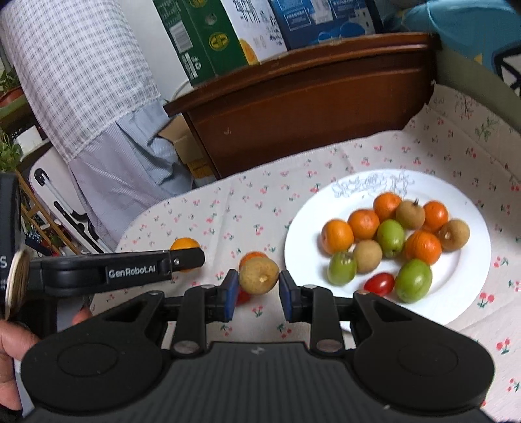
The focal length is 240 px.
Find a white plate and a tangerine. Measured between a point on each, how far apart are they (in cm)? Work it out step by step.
White plate: at (460, 272), depth ≈ 14.4 cm
Tangerine: at (337, 237), depth ≈ 20.2 cm
Difference in the image plane ≈ 10.2 cm
Depth difference = 20.2 - 14.4 = 5.8 cm
Distance = √(difference in the image plane² + depth difference²) = √(10.2² + 5.8²) = 11.7 cm
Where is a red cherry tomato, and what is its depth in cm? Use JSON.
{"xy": [380, 284], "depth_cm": 16.3}
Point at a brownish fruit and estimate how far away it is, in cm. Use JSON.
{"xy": [455, 234], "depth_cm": 15.3}
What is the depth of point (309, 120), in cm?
38.2
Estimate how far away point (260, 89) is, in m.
0.36
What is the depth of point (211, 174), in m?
0.66
